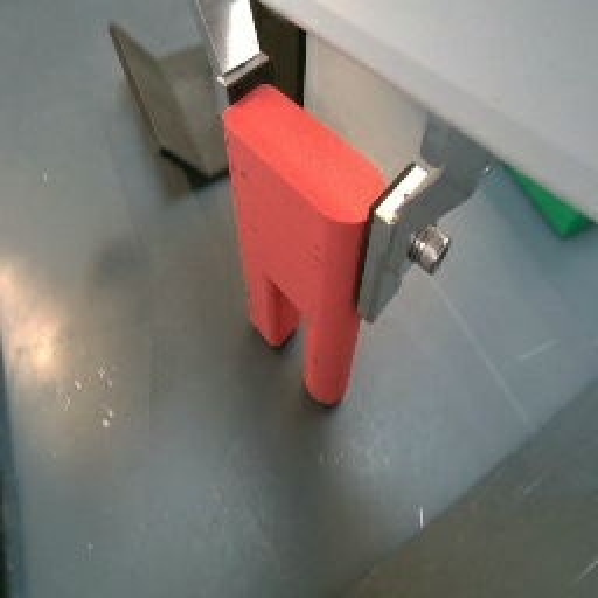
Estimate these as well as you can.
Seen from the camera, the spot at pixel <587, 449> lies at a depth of 6 inches.
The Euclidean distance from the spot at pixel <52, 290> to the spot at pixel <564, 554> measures 11 inches.
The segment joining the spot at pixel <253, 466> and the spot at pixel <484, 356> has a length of 6 inches.
